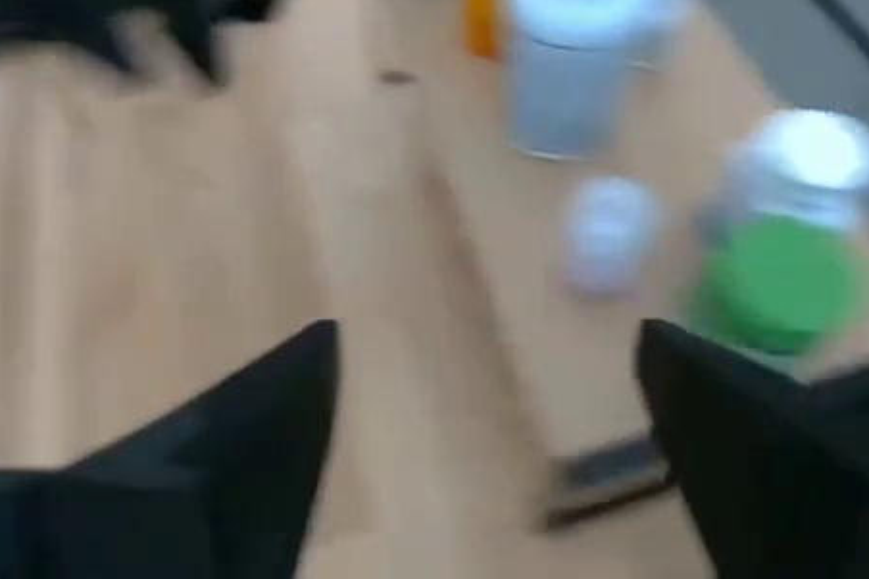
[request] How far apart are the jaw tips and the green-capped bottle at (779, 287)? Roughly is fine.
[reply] 15cm
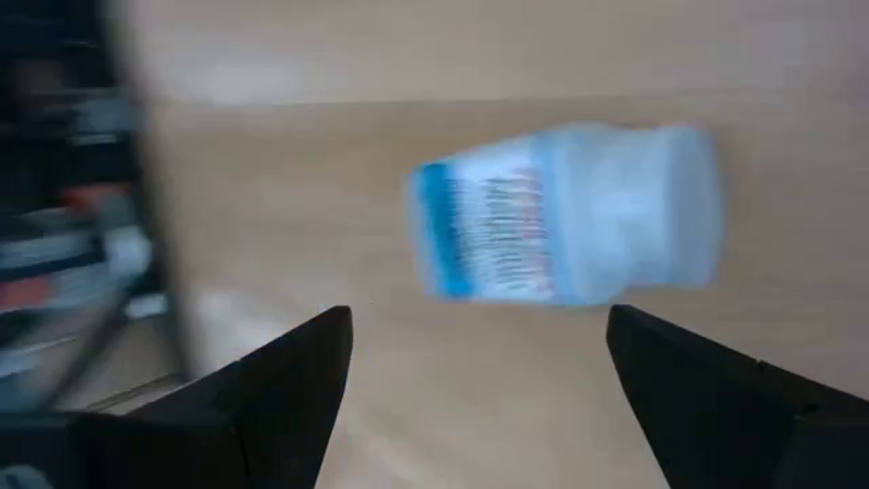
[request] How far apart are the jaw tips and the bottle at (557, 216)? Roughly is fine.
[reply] 4cm
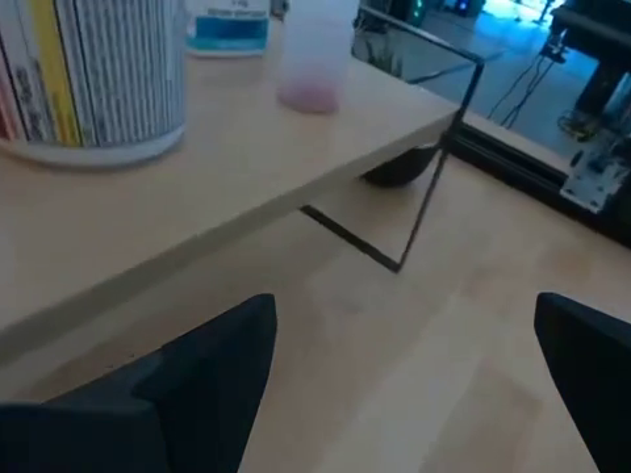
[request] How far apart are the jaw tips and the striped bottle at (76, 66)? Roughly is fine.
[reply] 11cm
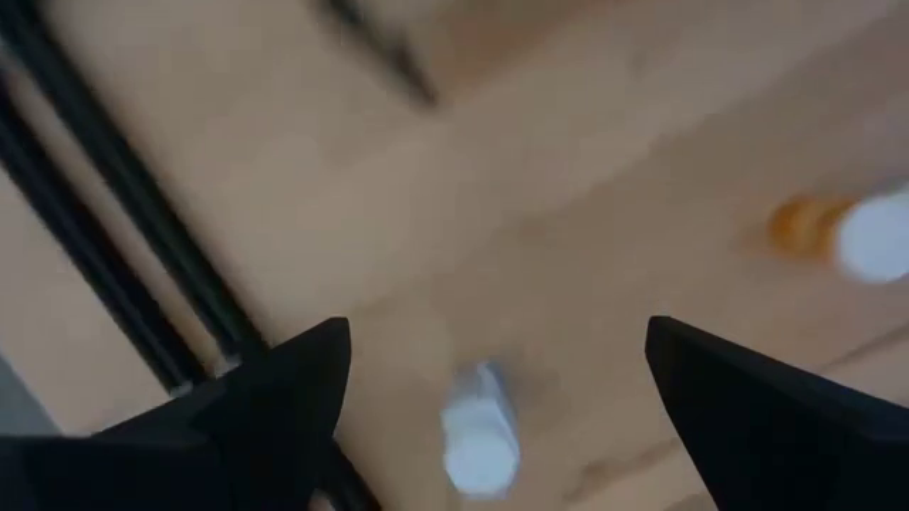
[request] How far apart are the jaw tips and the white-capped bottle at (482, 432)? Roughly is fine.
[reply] 16cm
